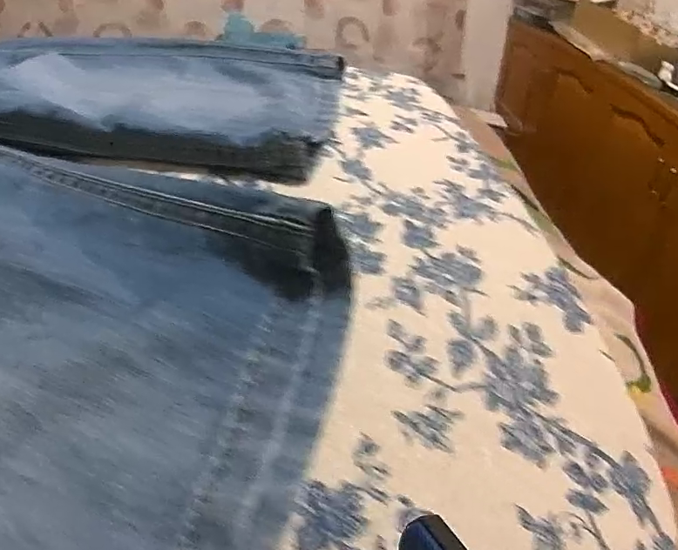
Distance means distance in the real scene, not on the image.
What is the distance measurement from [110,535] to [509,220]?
252 mm

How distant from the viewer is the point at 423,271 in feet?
0.758

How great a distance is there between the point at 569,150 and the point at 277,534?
6.027 ft

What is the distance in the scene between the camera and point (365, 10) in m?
1.978

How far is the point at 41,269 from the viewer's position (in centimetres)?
16.8

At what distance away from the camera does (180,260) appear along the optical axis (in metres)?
0.195

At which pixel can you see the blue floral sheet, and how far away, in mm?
(503,351), 200 mm

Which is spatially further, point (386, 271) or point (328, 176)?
point (328, 176)

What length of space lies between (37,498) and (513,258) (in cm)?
22.7

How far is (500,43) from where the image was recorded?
211.6 cm

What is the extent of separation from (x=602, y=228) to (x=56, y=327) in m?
1.635

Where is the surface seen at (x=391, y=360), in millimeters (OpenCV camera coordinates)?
(19, 29, 184)

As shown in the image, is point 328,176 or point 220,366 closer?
point 220,366

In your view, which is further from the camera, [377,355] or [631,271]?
[631,271]

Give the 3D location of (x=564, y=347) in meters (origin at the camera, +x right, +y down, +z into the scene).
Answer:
(0.096, 0.026, 0.210)

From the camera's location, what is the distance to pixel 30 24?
180.4cm

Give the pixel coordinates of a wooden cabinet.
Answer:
(677, 203)

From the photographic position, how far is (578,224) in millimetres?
1644

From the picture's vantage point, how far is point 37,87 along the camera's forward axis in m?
0.309
